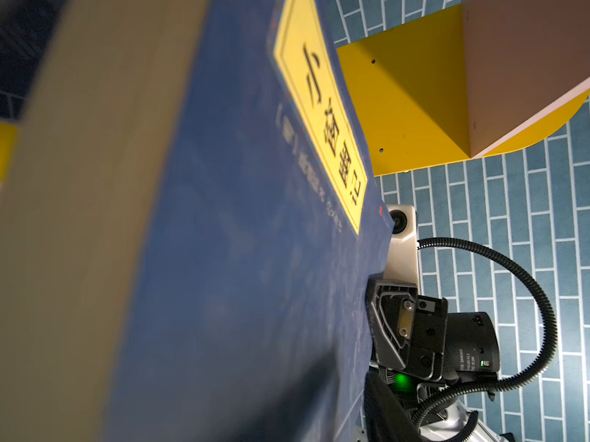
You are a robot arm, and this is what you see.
[INFO] forward gap from fingertips along the gripper's pointing direction to the yellow label (inches): 0.6
[INFO] the yellow label alignment move from the gripper axis (inches; positive means left and down): [0.1, -4.0]
